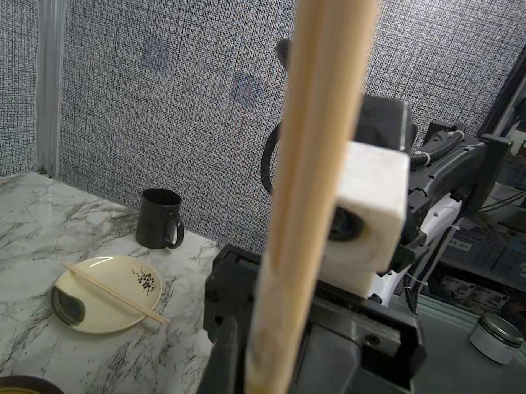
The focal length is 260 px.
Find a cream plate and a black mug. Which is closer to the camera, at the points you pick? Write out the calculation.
Cream plate: at (126, 274), depth ≈ 43.1 cm
Black mug: at (160, 205), depth ≈ 49.5 cm
Comparison: 43.1 < 49.5
Answer: cream plate
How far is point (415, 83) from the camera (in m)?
0.53
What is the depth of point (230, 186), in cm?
65.9
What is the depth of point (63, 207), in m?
0.55
